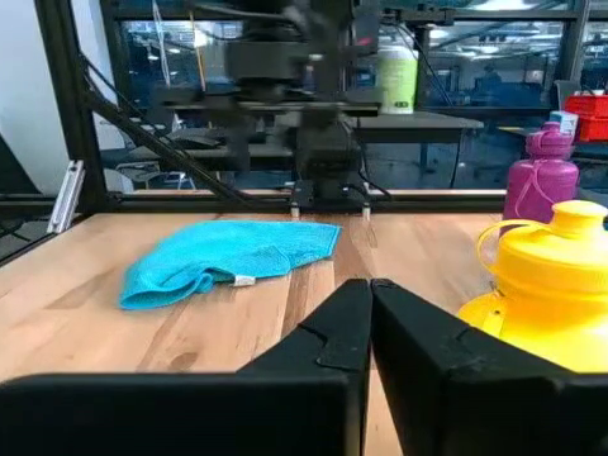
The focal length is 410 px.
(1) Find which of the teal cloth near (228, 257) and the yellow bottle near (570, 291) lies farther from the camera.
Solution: teal cloth
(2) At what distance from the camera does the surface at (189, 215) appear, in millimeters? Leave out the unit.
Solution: 814
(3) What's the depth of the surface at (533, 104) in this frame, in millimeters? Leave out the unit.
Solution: 2859
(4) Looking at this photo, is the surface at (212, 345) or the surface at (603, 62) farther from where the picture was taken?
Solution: surface at (603, 62)
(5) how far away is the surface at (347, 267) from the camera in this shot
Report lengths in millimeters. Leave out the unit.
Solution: 537
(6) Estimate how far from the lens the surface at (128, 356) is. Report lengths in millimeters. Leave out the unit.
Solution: 363
